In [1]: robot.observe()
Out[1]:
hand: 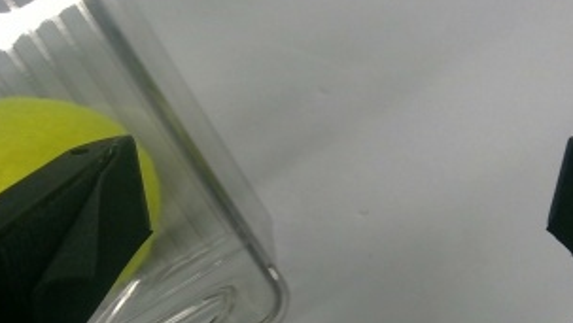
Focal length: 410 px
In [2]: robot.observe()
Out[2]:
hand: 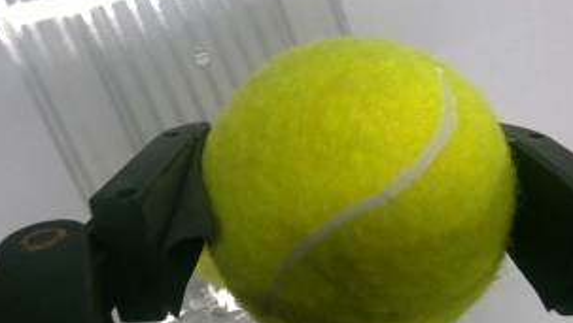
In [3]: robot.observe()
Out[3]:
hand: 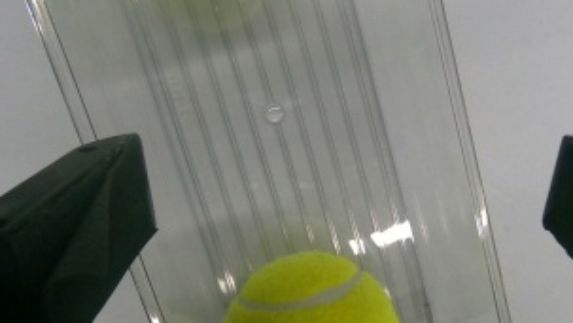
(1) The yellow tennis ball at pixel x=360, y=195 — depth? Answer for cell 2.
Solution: About 5.6 cm.
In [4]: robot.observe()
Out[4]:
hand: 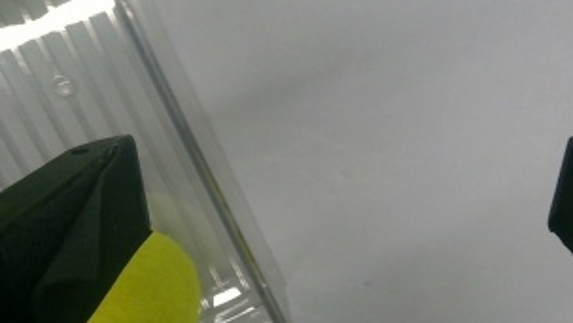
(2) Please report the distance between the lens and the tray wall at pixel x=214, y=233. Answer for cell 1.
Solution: It's 17.8 cm away.
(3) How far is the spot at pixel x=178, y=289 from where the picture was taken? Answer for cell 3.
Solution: 18.5 cm, roughly.
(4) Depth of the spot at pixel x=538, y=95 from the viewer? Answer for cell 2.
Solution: I'd say 22.8 cm.
